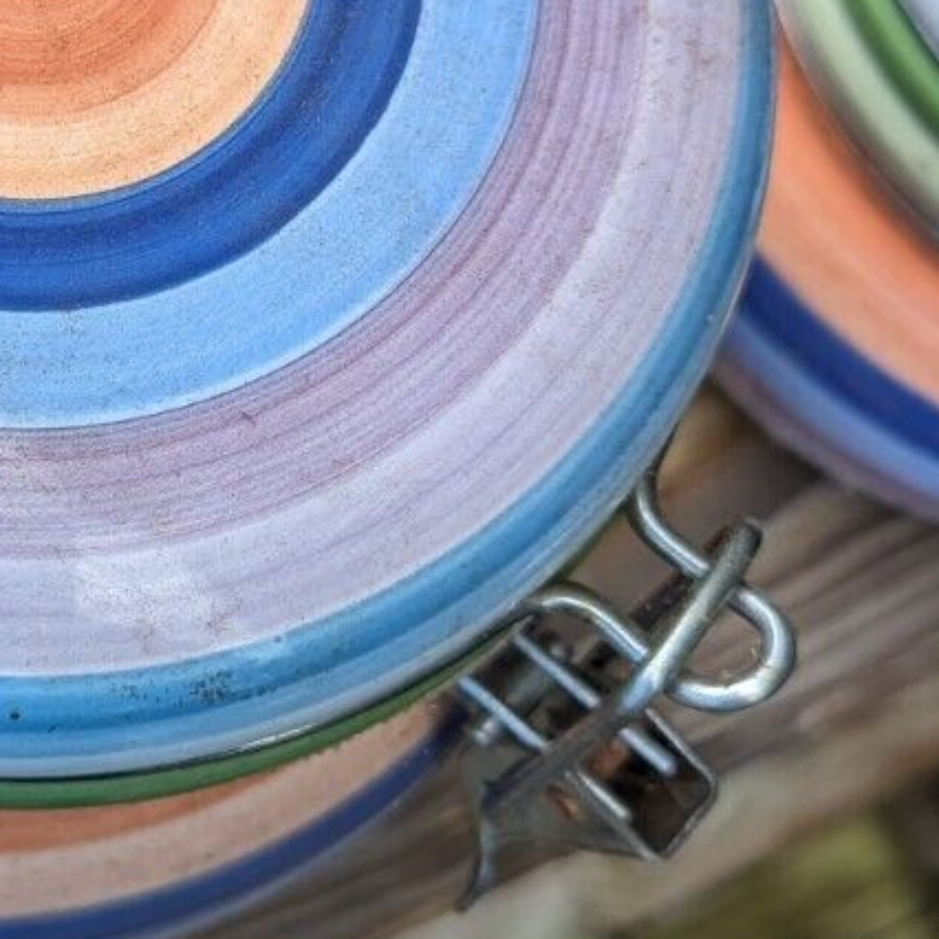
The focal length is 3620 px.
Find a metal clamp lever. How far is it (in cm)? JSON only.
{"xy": [611, 704], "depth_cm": 29.5}
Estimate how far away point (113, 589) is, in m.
0.260
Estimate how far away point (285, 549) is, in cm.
26.2
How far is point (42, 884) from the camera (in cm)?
30.6
